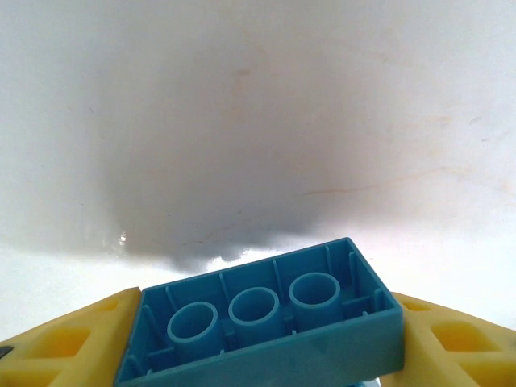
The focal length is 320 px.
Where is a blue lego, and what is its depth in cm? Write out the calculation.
Location: (303, 318)
Edge pixels: (137, 312), (401, 312)
Size in the image = 401 − 137 = 264 px
True size ≈ 6.8 cm
Depth = focal length × true size ÷ size in the image = 320 × 6.8 ÷ 264 = 8.2 cm
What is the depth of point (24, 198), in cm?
9.9
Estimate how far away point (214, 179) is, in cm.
10.4
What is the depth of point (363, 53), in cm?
9.7
